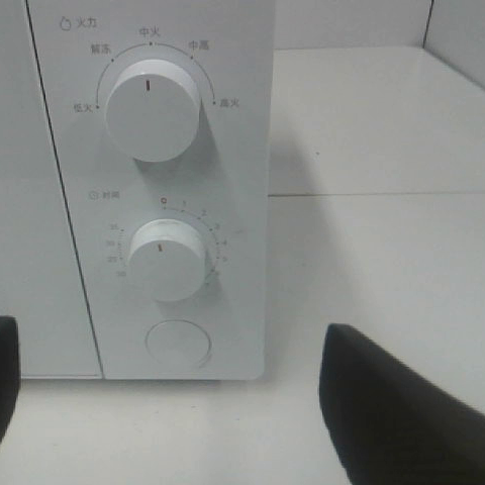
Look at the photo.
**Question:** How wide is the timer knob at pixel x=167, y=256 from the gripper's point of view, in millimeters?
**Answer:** 34 mm.

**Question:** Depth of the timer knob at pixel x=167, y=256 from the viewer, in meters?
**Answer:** 0.226 m.

